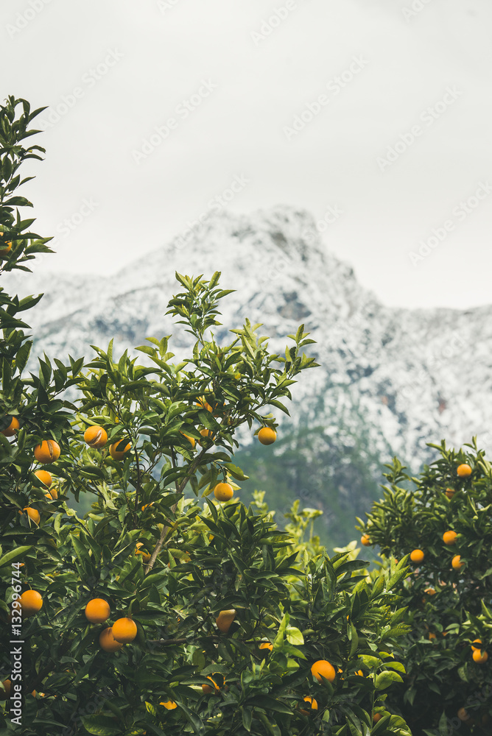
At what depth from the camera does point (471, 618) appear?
426 centimetres

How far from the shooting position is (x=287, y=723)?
254 centimetres

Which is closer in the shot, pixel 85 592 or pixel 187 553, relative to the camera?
pixel 85 592

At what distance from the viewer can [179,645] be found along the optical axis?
8.75 ft

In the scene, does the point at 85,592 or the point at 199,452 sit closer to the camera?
the point at 85,592

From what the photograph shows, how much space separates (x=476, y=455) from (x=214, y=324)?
12.4 feet

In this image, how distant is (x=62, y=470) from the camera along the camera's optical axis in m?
2.80

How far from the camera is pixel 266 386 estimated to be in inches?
126

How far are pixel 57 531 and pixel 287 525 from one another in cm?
458

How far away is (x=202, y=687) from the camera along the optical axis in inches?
113

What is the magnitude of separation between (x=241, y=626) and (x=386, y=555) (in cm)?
370

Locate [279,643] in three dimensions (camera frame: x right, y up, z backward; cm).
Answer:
(15, -123, -240)

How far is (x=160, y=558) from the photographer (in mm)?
3162

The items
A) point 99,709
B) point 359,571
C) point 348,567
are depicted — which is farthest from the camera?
point 359,571

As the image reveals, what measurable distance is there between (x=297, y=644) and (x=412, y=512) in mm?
3614

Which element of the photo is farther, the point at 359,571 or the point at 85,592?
the point at 359,571

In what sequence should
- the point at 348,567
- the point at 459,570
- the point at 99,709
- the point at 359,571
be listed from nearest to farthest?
1. the point at 99,709
2. the point at 348,567
3. the point at 359,571
4. the point at 459,570

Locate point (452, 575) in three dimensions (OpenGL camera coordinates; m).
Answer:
(2.00, -2.01, -5.20)

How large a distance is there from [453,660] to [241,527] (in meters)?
3.00

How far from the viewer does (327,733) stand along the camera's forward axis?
2605 millimetres

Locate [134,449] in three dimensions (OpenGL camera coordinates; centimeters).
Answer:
(-60, -44, -288)

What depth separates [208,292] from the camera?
3.49 metres

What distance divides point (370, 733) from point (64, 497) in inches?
78.6
